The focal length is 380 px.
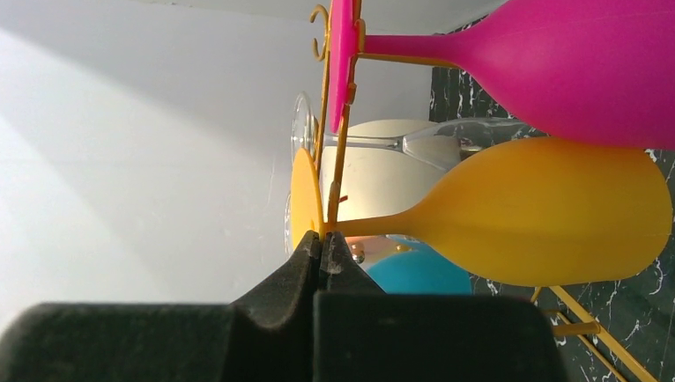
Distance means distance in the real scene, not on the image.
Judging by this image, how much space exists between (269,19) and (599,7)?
70.6 cm

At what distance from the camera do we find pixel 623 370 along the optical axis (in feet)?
1.254

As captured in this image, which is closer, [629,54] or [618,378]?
[629,54]

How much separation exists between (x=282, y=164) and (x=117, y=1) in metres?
0.410

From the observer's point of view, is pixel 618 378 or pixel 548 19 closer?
pixel 548 19

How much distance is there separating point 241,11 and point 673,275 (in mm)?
748

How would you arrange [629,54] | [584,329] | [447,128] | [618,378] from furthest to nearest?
[618,378] > [584,329] > [447,128] > [629,54]

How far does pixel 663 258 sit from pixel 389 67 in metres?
0.592

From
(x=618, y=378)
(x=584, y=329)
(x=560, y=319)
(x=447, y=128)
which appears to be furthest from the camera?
(x=560, y=319)

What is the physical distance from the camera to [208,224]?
0.767 meters

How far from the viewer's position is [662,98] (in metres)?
0.117

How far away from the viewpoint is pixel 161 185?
0.738 m

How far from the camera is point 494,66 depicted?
13.9 centimetres

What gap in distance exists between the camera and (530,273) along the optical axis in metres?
0.157

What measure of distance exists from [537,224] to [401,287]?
0.220 meters

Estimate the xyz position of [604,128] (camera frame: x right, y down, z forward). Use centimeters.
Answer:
(9.5, -2.2, 13.3)

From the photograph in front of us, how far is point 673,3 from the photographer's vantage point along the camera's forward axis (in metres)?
0.110

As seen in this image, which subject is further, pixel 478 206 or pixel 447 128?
pixel 447 128

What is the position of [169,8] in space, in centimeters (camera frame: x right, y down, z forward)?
(-30.6, -33.4, 69.8)

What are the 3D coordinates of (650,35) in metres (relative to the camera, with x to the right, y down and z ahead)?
(0.095, -0.047, 0.113)

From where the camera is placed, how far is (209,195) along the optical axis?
0.759 metres

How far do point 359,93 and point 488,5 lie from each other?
0.292 meters

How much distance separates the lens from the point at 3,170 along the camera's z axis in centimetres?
68.0
